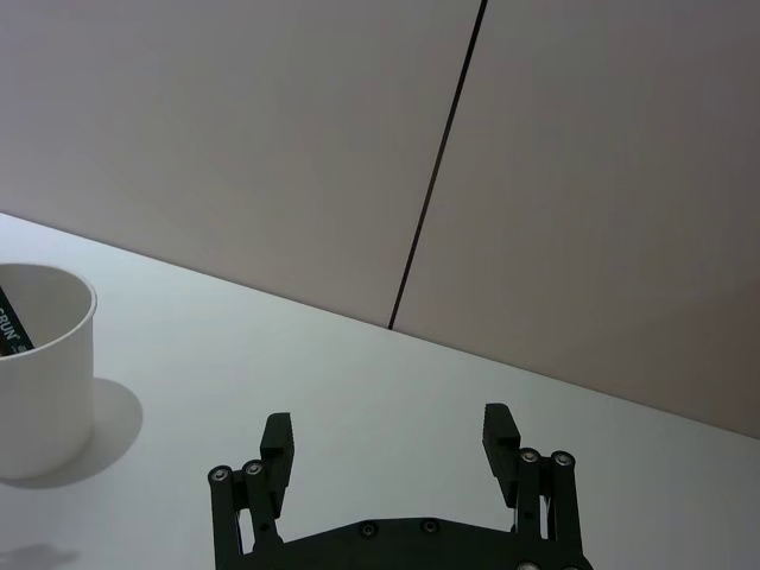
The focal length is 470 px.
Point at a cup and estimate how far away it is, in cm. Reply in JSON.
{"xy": [42, 379], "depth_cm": 24.6}
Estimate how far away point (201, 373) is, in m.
0.393
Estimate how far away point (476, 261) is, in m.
0.433
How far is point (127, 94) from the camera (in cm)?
41.4
